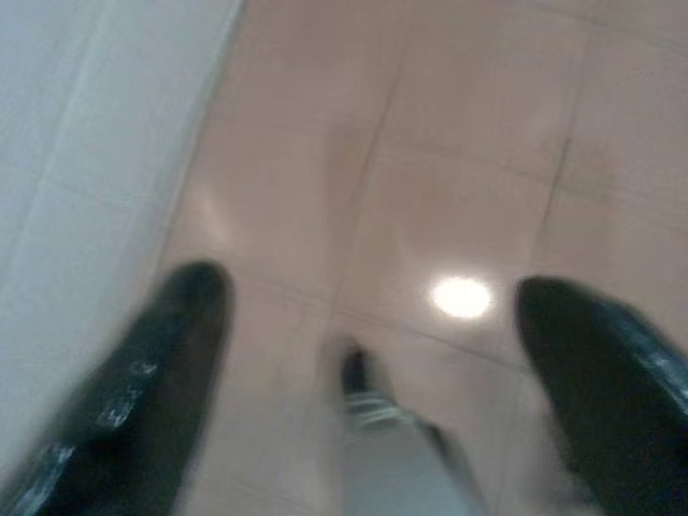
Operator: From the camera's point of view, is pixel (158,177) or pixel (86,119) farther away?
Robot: pixel (158,177)
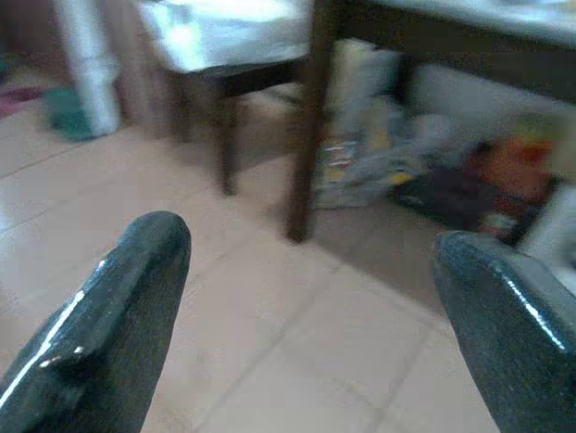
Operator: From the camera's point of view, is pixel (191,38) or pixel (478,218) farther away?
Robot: pixel (478,218)
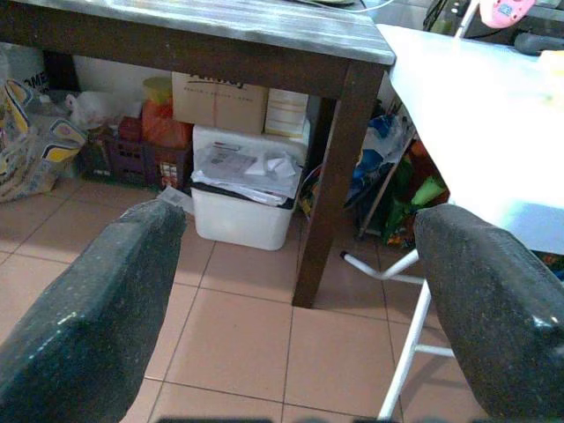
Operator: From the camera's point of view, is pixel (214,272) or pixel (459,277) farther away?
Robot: pixel (214,272)
